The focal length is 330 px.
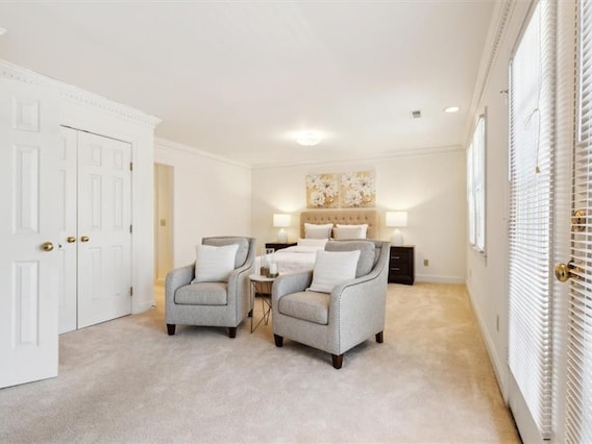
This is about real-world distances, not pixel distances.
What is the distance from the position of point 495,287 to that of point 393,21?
1.97 metres

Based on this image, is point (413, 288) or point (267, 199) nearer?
point (413, 288)

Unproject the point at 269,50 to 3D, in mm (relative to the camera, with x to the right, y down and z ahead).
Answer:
(-204, -1307, 2483)

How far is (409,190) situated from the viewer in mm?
5886

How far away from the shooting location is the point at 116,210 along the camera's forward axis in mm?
3621

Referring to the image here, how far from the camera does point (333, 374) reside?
7.51 feet

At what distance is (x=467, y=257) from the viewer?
5210 millimetres

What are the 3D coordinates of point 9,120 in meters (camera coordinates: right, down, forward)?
(-1.86, -0.66, 2.09)

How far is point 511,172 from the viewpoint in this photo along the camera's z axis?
1.85 m

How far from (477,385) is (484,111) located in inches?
89.3

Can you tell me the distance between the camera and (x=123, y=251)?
3.70m

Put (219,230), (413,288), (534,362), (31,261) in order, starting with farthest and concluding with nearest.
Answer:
1. (219,230)
2. (413,288)
3. (31,261)
4. (534,362)

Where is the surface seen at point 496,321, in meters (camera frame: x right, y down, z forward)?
(1.42, 0.71, 2.34)

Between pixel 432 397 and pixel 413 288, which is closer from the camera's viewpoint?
pixel 432 397

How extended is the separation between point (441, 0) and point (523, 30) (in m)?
0.60

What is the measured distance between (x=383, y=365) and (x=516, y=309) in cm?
107

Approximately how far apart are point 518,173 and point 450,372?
4.73 feet

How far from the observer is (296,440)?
160 centimetres

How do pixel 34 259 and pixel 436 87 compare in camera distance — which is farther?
pixel 436 87

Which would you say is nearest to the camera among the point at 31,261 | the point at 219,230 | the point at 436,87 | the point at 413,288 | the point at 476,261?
the point at 31,261

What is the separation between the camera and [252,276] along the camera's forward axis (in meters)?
3.20

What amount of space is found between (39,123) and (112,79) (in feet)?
3.40

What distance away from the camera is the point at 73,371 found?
7.65ft
